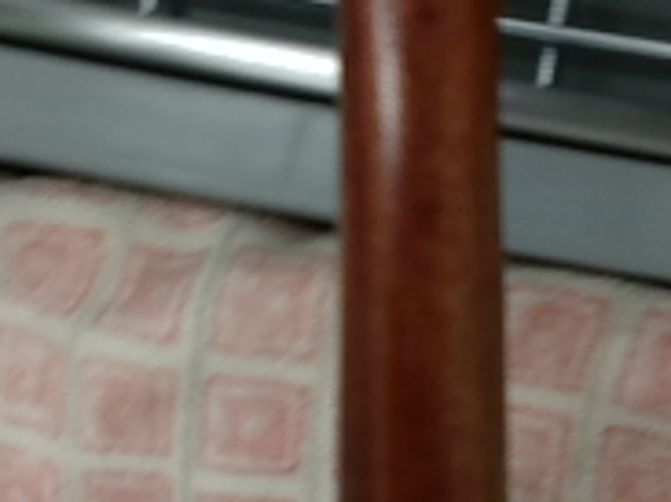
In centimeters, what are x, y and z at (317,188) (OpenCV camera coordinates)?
(-0.3, -0.9, 16.5)

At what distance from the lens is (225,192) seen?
16.6cm

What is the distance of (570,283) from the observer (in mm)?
180

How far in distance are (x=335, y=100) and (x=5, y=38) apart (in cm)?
5.0

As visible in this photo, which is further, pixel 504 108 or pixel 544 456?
pixel 544 456

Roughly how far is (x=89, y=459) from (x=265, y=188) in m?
0.064

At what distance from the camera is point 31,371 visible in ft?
0.643

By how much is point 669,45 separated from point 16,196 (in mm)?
133

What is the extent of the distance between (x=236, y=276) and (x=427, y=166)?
0.111m

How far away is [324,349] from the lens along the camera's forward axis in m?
0.183

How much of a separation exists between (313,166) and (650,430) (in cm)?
7.1

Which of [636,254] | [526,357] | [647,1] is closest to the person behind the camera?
[636,254]

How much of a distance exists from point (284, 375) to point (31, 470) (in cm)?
5.2

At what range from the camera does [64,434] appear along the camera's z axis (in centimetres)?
19.6

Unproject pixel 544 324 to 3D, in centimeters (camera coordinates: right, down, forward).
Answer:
(3.4, 1.2, 18.1)

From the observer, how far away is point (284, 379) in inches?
7.25

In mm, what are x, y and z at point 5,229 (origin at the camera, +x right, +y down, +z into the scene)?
(-56, -4, 190)

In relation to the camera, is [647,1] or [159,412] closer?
[159,412]

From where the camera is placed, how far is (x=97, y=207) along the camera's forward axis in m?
0.190

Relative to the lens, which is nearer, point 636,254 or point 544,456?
point 636,254

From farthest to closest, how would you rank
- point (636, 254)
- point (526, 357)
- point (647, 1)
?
1. point (647, 1)
2. point (526, 357)
3. point (636, 254)

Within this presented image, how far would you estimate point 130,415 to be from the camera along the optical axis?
0.626 feet

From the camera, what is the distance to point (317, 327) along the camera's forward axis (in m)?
0.182
